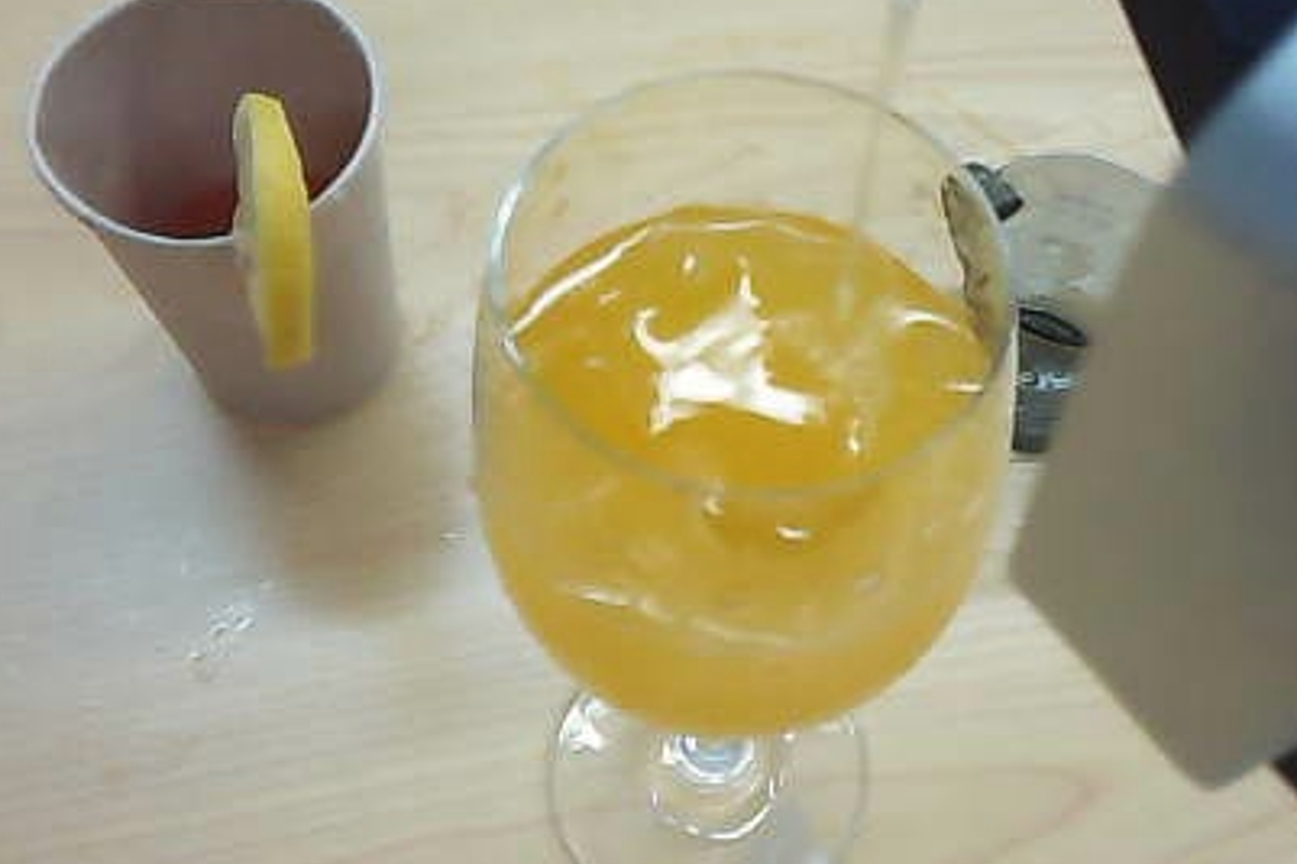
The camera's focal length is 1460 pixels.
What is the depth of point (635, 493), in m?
0.178
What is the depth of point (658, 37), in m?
0.463
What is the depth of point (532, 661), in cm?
35.4
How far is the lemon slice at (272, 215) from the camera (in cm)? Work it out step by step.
Real size ≈ 5.3 cm
Opposite edges: (266, 94), (281, 369)
Size in pixels = √((281 - 266)² + (369 - 94)²) = 275 px
Distance from the camera = focal length × real size / size in pixels = 1460 × 5.3 / 275 = 28.1 cm
